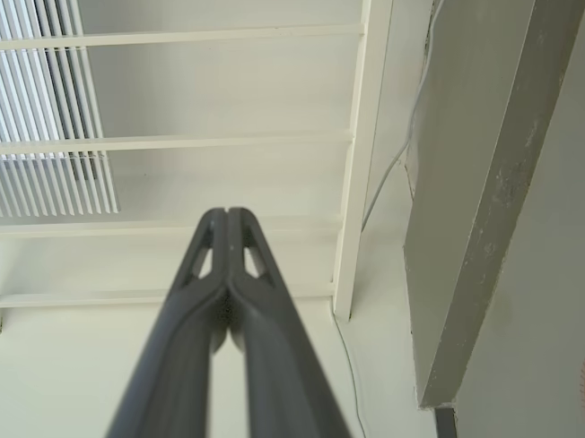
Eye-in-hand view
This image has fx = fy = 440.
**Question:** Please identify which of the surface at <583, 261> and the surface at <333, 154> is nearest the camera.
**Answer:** Should be the surface at <583, 261>.

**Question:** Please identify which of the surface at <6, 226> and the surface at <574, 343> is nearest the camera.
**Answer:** Should be the surface at <574, 343>.

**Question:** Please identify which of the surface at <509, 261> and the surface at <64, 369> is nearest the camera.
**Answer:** Should be the surface at <509, 261>.

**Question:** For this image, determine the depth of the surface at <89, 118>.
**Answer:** Estimated at 880 millimeters.

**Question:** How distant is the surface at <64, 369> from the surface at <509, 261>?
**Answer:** About 979 millimeters apart.

